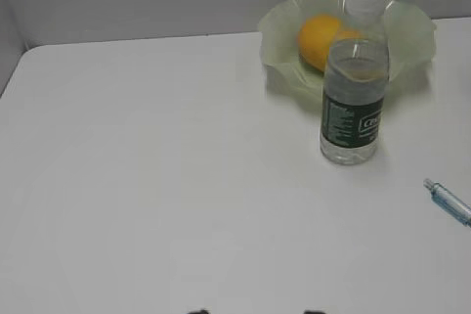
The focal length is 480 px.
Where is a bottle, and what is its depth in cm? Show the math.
Pixel: (357, 66)
Edge pixels: (324, 79), (387, 83)
Apparent size = √((387 - 324)² + (83 - 79)²) = 63 px
Real size ≈ 5.7 cm
Distance from the camera = focal length · real size / apparent size = 480 · 5.7 / 63 = 43.4 cm
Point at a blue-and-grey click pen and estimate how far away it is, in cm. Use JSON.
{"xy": [444, 198], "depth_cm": 45.6}
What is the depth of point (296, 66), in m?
0.619
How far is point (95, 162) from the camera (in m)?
0.525
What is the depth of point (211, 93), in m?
0.599
